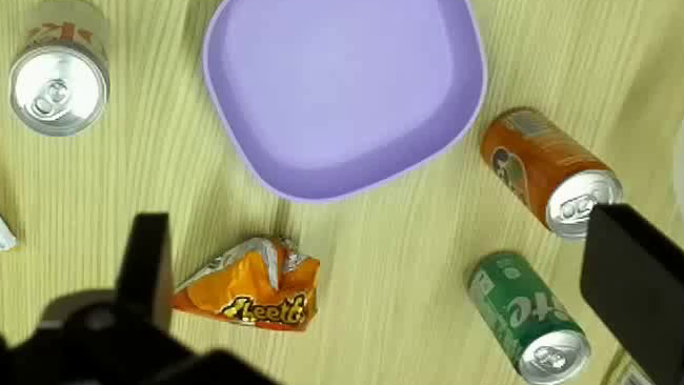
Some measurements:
From the lens, point 301,345 is about 65.8 centimeters away.
The camera is separated from point 94,266 by 57.7 centimeters.
Point 620,371 lies at a distance from point 301,345 of about 30.3 centimeters.
Between point 620,371 and point 438,189, the nearer to the camera turns out to be point 438,189.
Along the camera's viewing axis, point 610,12 is 58.6 centimeters out.
Point 146,81 is at a depth of 52.0 centimeters.
Point 576,283 sits 69.5 centimeters from the camera.
